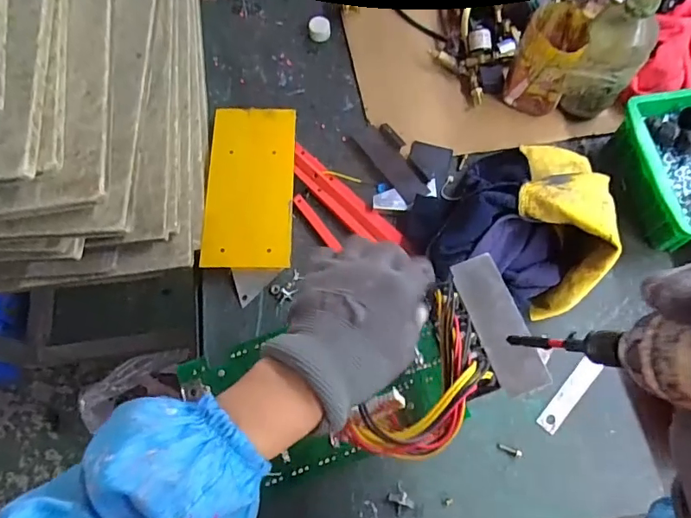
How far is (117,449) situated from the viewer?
0.826ft

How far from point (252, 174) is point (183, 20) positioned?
25.2 cm

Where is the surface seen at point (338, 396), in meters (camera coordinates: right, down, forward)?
(-0.004, 0.078, 0.282)

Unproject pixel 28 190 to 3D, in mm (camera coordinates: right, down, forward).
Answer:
(-217, -47, 341)

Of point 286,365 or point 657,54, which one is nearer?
point 286,365

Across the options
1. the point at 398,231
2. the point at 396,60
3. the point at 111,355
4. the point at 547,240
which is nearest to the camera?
the point at 547,240

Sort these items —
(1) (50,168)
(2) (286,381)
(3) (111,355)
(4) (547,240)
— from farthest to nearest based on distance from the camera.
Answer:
(3) (111,355)
(4) (547,240)
(1) (50,168)
(2) (286,381)

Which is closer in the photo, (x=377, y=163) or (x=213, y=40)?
(x=377, y=163)

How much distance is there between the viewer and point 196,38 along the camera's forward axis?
691mm

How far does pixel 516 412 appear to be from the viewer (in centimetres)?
52.0

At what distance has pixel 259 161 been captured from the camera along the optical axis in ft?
2.000

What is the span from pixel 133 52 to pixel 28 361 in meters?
1.065

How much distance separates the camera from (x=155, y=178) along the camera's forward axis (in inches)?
21.69

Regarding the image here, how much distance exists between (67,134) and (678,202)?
593 millimetres

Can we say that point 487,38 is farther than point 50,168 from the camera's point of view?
Yes

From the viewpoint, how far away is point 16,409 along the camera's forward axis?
129.7 cm

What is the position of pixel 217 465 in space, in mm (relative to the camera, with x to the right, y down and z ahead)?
(-65, 105, 252)

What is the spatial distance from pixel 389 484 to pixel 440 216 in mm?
295

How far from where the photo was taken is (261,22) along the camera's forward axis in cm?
72.5

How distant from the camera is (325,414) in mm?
282

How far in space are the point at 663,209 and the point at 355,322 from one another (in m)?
0.431

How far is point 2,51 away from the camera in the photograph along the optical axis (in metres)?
0.319

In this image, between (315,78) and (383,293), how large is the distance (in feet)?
1.562
